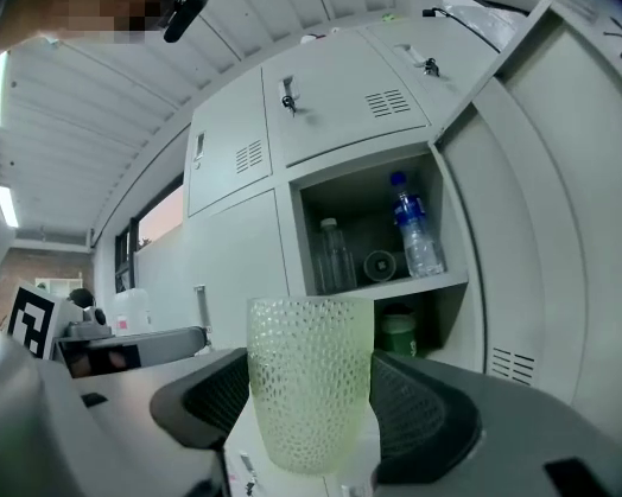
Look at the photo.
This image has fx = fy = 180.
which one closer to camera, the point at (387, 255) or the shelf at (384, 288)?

The shelf at (384, 288).

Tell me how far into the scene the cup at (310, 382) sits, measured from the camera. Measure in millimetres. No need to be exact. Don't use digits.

Sixty-four millimetres.

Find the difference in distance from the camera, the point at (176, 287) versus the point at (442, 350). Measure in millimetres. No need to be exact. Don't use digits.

One thousand ninety-four millimetres.

